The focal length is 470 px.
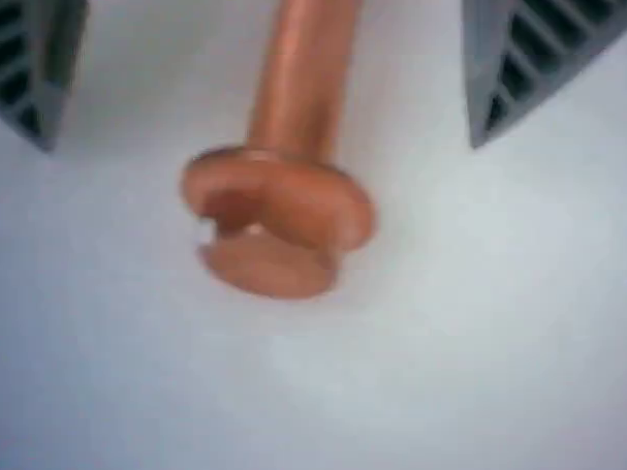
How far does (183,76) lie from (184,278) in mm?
67

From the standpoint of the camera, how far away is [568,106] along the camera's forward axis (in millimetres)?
125

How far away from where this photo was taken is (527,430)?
153 millimetres

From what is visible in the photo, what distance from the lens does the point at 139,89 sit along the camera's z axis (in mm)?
148

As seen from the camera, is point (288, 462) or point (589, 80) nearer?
point (589, 80)

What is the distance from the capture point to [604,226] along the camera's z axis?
131 mm

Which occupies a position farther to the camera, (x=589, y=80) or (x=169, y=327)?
(x=169, y=327)

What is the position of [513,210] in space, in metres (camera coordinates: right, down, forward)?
(0.058, -0.007, 0.135)

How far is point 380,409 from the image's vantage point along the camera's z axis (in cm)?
16.2

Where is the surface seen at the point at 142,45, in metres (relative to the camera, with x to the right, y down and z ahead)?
(-0.053, -0.058, 0.144)

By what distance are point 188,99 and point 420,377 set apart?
0.117 metres

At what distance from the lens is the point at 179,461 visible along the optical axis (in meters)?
0.187

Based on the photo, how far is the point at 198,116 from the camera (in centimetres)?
14.7

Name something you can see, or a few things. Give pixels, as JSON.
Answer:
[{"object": "loose bolt", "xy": [288, 194]}]

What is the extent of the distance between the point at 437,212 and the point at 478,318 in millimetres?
36

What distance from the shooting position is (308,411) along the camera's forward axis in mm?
168

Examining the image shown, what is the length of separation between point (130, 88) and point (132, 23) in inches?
0.75
